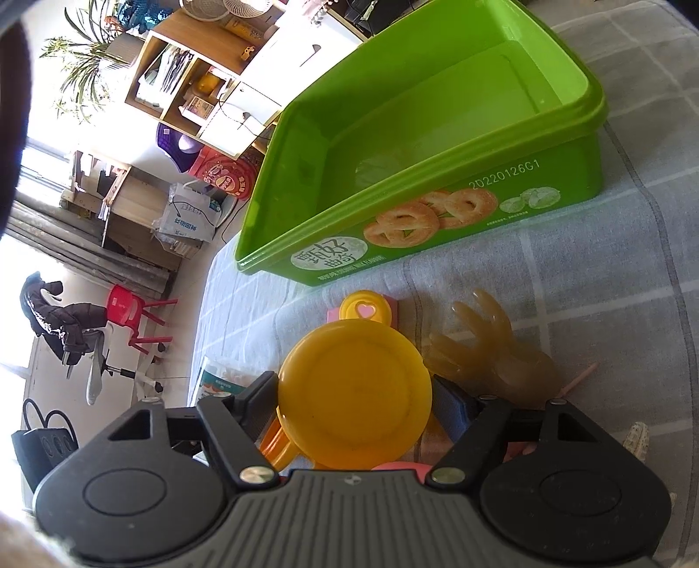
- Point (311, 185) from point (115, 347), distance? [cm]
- Estimated: 235.5 cm.
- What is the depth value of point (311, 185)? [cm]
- Roughly 30.4 cm.
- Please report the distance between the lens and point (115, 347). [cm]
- Estimated at 190.3 cm.
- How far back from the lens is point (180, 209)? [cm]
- It's roughly 162.1 cm from the lens.
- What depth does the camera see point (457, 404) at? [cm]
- I'd estimate 9.7 cm.
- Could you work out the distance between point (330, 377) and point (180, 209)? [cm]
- 187.7 cm
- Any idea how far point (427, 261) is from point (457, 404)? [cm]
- About 10.3 cm, straight-line.
